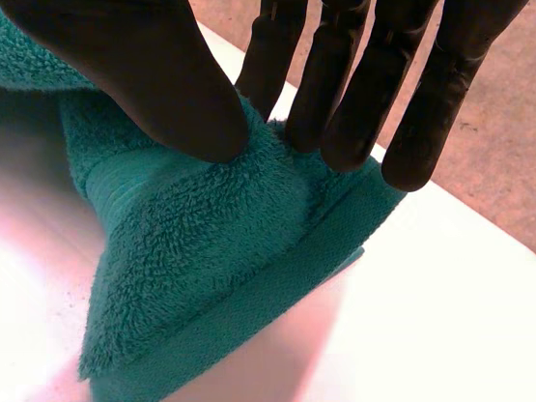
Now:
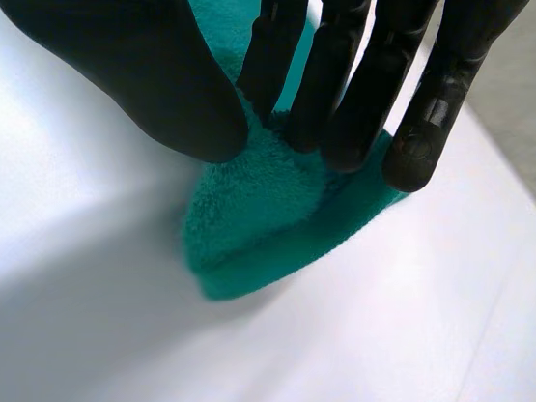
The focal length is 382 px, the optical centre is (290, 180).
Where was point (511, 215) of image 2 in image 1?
[467, 236]
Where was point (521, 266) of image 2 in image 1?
[500, 285]
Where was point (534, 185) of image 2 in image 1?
[474, 200]
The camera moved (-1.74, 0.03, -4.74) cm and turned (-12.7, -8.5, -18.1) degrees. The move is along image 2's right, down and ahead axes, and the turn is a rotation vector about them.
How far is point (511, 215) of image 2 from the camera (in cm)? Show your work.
In image 1: (467, 236)
Lens distortion: small
Corrected for the turn = (467, 236) rotated by (12.7, 8.5, 18.1) degrees = (520, 218)
Parallax in x = 520 - 511 = 9 px, too small to triangulate
Depth ≈ 54.3 cm
